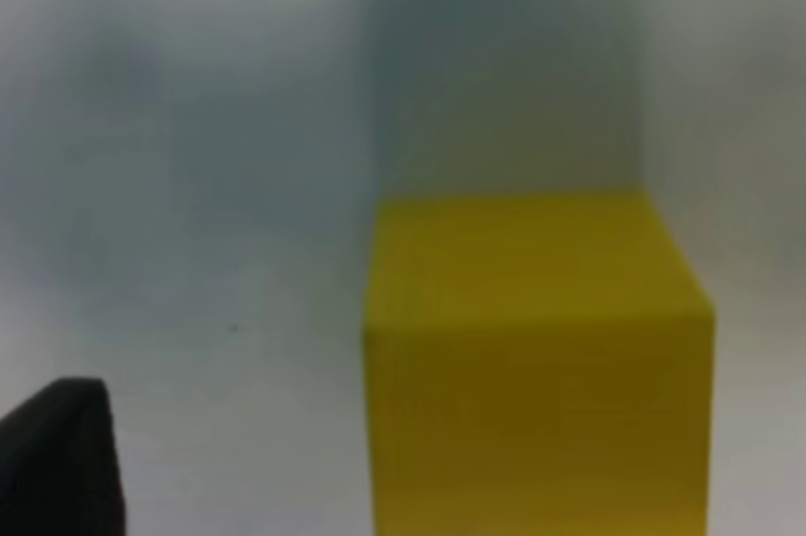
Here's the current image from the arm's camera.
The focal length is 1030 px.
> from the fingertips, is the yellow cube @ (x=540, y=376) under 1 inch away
Yes
